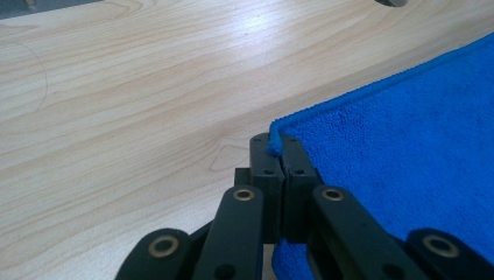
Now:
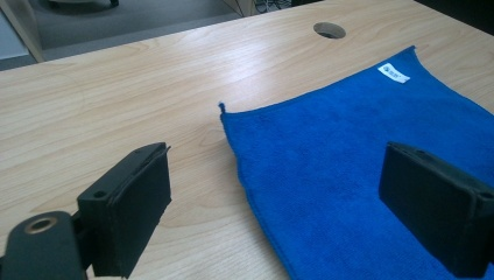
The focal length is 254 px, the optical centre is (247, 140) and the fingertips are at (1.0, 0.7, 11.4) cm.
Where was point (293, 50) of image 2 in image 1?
[337, 22]
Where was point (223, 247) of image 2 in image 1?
out of view
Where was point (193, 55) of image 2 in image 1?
[204, 22]
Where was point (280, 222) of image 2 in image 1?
out of view
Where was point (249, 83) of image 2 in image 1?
[279, 71]
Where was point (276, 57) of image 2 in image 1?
[316, 32]
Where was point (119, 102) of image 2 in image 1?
[97, 92]
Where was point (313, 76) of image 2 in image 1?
[366, 64]
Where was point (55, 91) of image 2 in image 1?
[6, 70]
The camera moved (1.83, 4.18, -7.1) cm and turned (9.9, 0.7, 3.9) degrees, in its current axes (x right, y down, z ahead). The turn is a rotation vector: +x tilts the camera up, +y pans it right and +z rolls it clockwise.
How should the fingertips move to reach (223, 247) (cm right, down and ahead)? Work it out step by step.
Same point in image 1: out of view, so can't triangulate
Depth ~ 16.9 cm
Right of the camera = (x - centre x) * depth / focal length = (223 - 247) * 16.9 / 254 = -1.6 cm
Down from the camera = (y - centre y) * depth / focal length = (247 - 140) * 16.9 / 254 = 7.1 cm
From the fingertips = (right, down, depth) - fingertips = (-1.6, 7.1, 16.9) - (1.0, 0.7, 11.4) = (-2.6, 6.4, 5.5) cm
Between the fingers? no
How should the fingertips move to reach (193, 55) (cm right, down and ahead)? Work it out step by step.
Same point in image 1: (204, 22)
Lens distortion: small
Without the rotation = (204, 22) rotated by (-9.9, -0.7, -3.9) degrees = (197, 75)
Parallax in y = 75 - 55 = 20 px
Pixels from centre = 75 - 140 = -65 px
Depth = (focal length * move down - pixels from centre * move ahead) / parallax = (254 * 4.18 - (-65) * (-7.1)) / 20 = (1061.72 - 461.5) / 20 = 600.22 / 20 = 30.0 cm
Right of the camera = (x - centre x) * depth / focal length = (193 - 247) * 30.0 / 254 = -6.4 cm
Down from the camera = (y - centre y) * depth / focal length = (55 - 140) * 30.0 / 254 = -10.0 cm
From the fingertips = (right, down, depth) - fingertips = (-6.4, -10.0, 30.0) - (1.0, 0.7, 11.4) = (-7.4, -10.7, 18.6) cm
Between the fingers? no
